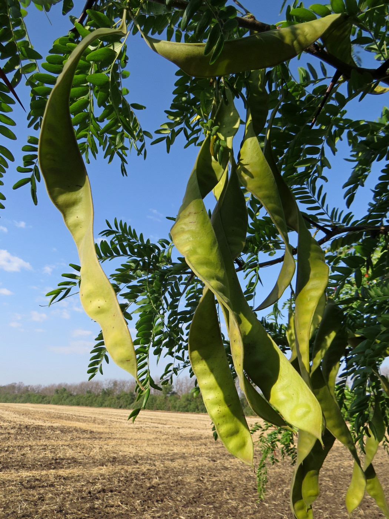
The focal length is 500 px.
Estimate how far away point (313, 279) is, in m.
0.392
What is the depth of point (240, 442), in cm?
36.1
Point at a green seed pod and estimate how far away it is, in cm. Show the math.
Location: (79, 207)
Edges: (74, 49), (136, 379)
Span in pixels = sqrt((136 - 74)^2 + (379 - 49)^2) = 336 px
Actual span ≈ 23.0 cm
Distance from the camera = focal length * actual span / span in pixels = 500 * 23.0 / 336 = 34.2 cm
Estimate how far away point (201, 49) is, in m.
0.348
